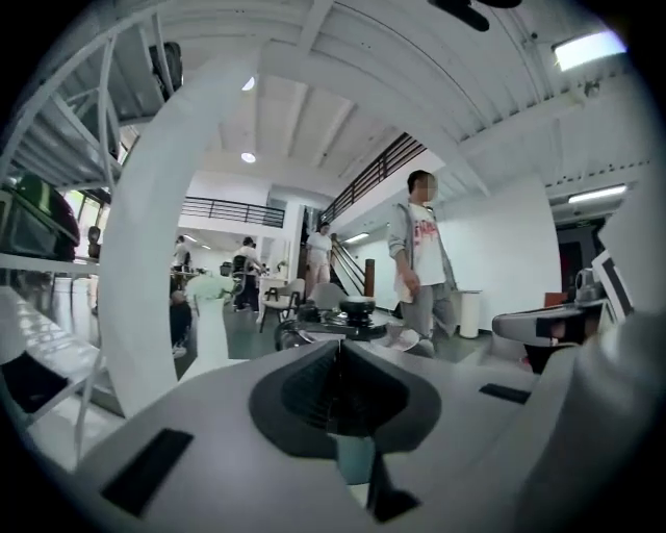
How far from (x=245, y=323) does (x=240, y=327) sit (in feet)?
0.719

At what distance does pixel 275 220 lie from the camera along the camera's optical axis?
6098 mm

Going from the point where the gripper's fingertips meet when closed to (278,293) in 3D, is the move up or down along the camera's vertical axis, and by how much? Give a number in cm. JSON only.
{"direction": "down", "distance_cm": 36.2}

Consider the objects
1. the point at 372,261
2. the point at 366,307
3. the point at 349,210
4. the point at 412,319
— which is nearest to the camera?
the point at 366,307

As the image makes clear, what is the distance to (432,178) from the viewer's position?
1084mm

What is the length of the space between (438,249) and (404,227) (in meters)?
0.336

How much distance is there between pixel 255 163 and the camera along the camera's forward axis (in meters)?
5.523

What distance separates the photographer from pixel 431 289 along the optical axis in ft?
3.386

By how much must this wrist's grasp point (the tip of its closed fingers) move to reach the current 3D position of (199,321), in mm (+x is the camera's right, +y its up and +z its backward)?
(-398, -107, -240)

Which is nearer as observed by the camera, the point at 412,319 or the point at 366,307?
the point at 366,307

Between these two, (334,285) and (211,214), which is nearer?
(334,285)

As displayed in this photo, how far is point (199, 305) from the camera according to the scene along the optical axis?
1.142ft

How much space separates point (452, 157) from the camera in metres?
1.484

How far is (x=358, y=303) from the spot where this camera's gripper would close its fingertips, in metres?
0.121

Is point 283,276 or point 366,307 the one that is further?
point 283,276

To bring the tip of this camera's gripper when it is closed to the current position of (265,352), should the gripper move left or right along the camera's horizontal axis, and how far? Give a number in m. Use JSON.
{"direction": "left", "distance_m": 0.754}

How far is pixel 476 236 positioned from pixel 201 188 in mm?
8440

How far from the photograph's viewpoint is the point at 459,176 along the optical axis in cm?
203.6

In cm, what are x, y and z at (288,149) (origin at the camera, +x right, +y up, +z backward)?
(-203.9, 489.0, -565.0)

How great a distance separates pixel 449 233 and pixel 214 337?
12.061 feet

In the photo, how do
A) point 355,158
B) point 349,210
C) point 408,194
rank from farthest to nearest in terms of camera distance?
1. point 355,158
2. point 349,210
3. point 408,194

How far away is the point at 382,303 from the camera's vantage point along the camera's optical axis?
442.1cm

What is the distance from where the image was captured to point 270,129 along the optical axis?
14.827 ft

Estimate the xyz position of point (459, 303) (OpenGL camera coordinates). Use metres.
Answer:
(2.211, -0.700, -2.395)

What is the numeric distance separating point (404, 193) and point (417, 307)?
2.238 metres

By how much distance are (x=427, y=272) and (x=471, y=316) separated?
1839 mm

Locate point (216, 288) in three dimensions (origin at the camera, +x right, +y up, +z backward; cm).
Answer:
(-33.4, -6.7, -37.5)
